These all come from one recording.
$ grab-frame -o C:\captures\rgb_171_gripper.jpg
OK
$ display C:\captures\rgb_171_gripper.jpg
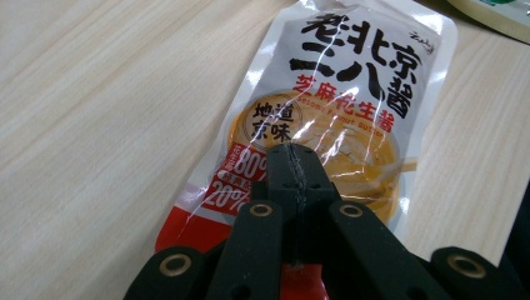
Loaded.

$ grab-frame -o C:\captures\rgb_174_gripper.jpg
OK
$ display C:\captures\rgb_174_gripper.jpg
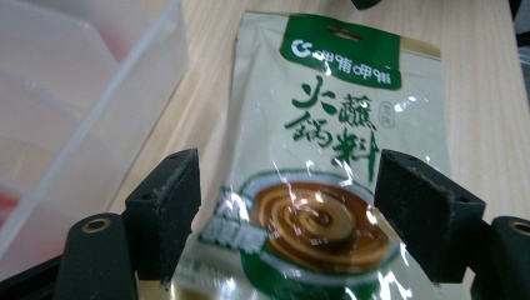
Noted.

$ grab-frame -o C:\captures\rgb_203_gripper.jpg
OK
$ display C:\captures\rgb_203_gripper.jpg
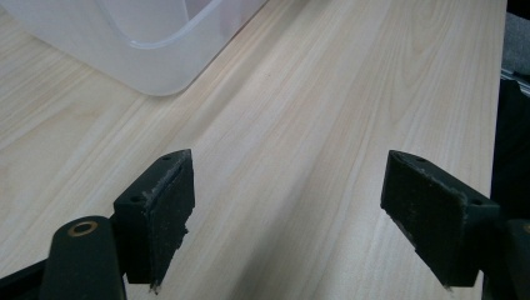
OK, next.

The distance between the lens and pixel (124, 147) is 6 inches.
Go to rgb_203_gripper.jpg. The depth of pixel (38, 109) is 6 inches.
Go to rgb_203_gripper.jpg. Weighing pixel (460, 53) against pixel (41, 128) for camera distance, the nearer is pixel (41, 128).
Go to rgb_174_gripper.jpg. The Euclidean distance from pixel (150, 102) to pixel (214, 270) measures 3 inches.
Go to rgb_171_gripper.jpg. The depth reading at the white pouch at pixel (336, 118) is 4 inches.
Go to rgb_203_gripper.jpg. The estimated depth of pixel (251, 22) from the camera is 9 inches.
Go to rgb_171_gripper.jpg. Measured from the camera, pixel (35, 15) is 5 inches away.
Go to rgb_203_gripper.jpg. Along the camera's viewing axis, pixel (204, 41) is 6 inches out.
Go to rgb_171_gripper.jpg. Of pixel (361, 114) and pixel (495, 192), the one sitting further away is pixel (495, 192).
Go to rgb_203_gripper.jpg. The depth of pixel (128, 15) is 8 inches.
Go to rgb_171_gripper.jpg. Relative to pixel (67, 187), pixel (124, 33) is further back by 1 inch.
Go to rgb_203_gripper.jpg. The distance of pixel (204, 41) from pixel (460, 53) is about 8 inches.
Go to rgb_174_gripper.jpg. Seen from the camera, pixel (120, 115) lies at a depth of 4 inches.
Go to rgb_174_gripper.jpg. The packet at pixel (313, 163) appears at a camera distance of 5 inches.
